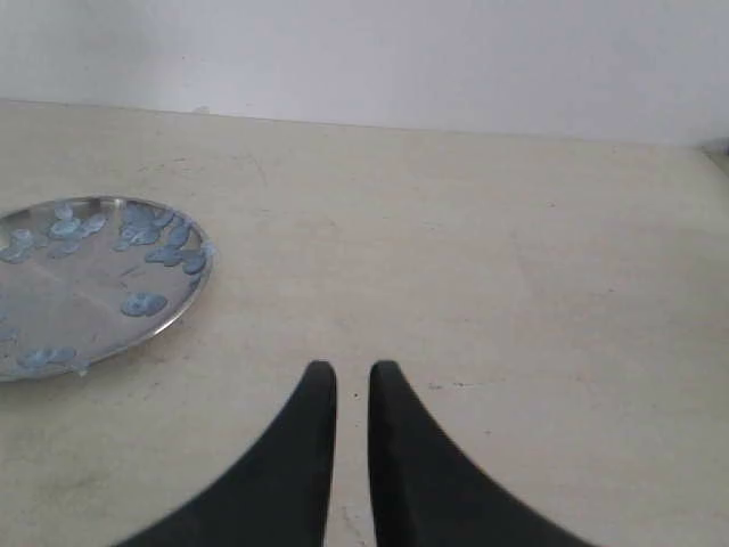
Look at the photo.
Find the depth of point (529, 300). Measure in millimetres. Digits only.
421
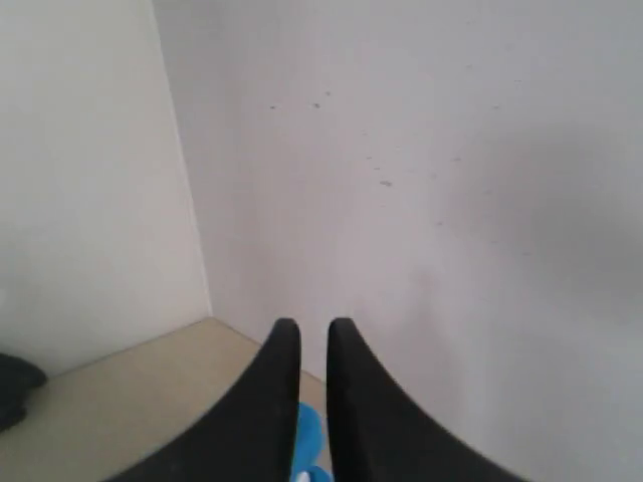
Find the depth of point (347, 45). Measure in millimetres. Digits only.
540
